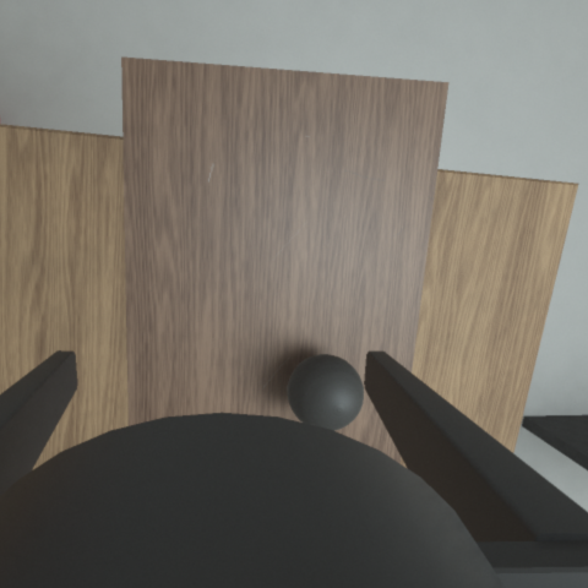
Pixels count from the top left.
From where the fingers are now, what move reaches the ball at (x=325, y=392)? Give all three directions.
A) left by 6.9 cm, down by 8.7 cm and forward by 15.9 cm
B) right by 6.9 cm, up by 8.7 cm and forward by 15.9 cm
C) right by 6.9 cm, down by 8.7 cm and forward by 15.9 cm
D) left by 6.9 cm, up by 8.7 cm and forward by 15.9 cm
C
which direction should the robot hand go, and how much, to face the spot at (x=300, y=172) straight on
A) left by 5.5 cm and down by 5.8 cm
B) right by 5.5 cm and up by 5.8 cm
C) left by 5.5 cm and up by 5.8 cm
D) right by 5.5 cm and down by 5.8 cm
B
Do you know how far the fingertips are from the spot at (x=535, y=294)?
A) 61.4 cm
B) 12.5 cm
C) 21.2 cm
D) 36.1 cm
D
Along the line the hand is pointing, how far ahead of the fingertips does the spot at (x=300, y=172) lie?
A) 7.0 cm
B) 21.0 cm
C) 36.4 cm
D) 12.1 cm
B
